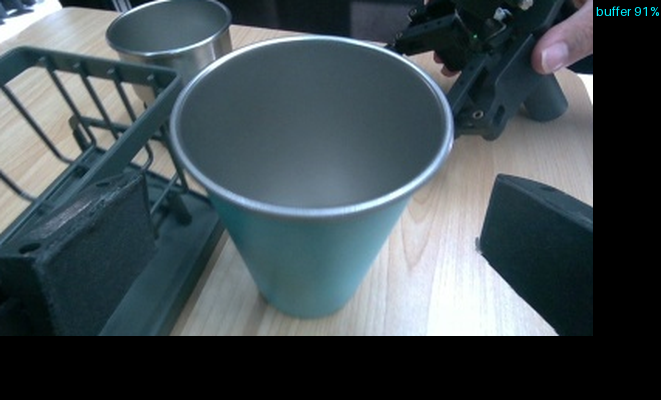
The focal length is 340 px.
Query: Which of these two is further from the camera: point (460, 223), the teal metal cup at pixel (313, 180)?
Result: Point (460, 223)
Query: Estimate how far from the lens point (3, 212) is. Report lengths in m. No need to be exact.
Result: 0.22m
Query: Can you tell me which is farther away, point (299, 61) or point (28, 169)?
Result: Point (28, 169)
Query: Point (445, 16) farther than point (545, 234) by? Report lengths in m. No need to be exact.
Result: 0.16m
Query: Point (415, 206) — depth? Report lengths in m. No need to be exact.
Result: 0.21m
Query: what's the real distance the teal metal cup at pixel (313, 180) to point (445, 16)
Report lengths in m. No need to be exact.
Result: 0.16m
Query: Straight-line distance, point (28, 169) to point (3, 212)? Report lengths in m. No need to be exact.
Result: 0.04m
